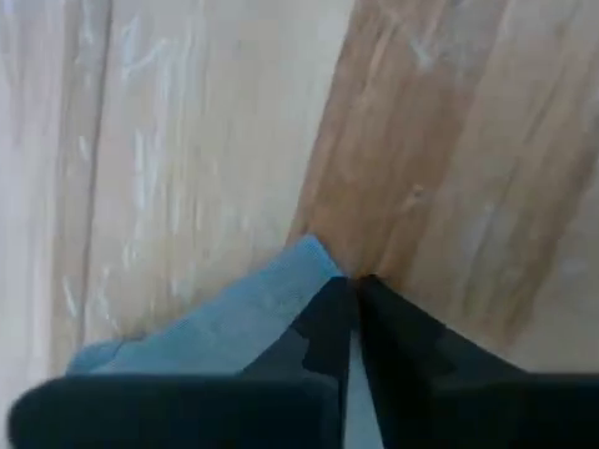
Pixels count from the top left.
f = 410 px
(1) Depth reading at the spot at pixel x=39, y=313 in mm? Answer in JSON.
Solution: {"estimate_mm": 168}
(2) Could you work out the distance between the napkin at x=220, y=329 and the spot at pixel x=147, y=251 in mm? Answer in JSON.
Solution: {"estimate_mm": 36}
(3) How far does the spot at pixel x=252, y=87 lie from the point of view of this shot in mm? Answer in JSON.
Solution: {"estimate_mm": 106}
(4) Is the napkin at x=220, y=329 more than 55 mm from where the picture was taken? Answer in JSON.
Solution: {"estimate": true}
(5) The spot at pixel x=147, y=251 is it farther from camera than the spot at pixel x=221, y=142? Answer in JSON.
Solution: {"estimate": true}
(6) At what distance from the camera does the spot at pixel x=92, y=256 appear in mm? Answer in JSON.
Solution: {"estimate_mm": 147}
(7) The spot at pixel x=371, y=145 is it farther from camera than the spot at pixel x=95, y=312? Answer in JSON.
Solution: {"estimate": false}
